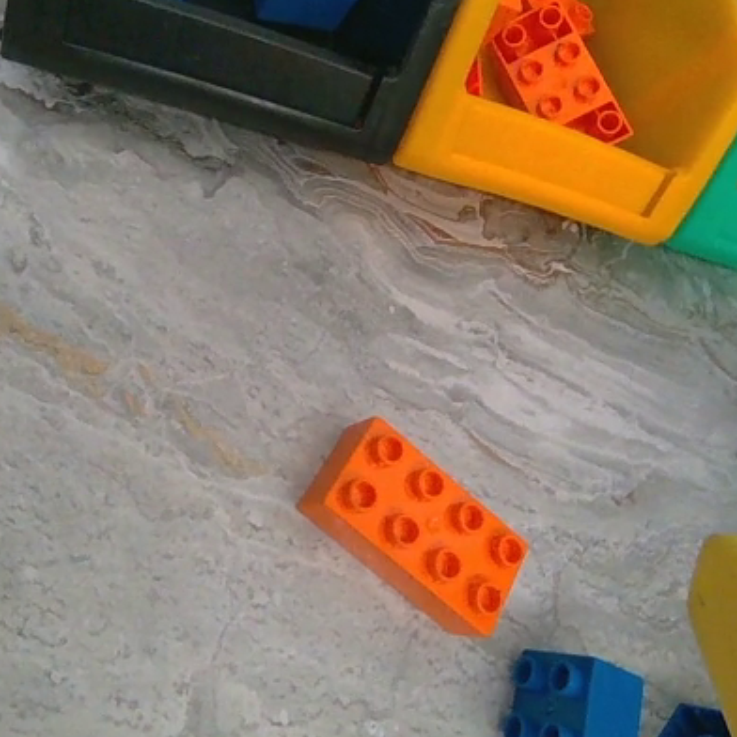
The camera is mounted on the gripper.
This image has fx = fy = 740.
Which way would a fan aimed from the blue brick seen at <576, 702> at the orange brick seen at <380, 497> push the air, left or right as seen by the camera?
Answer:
left
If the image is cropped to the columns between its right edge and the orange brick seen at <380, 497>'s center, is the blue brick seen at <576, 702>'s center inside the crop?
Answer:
yes
